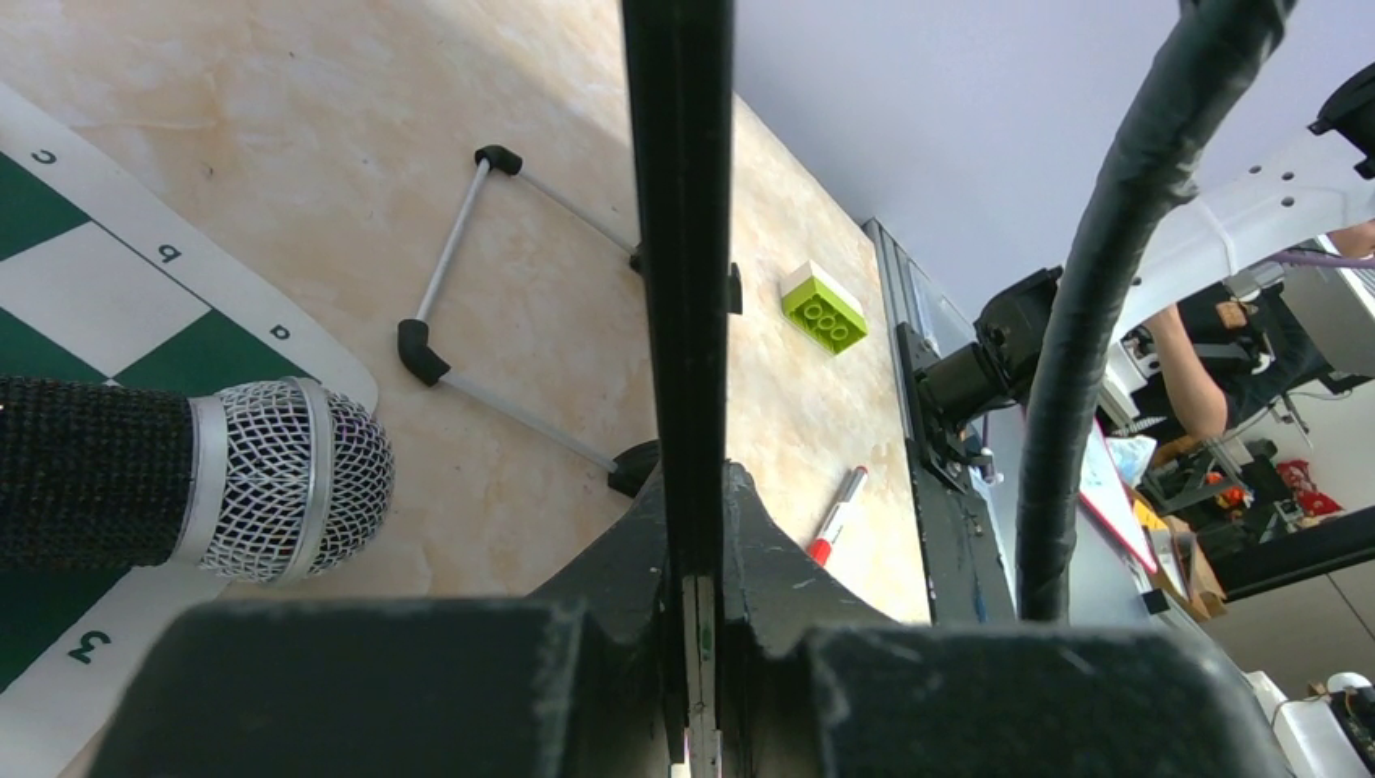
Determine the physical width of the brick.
0.046 meters

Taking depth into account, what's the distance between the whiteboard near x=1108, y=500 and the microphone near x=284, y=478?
1.063 meters

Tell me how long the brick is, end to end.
0.077 meters

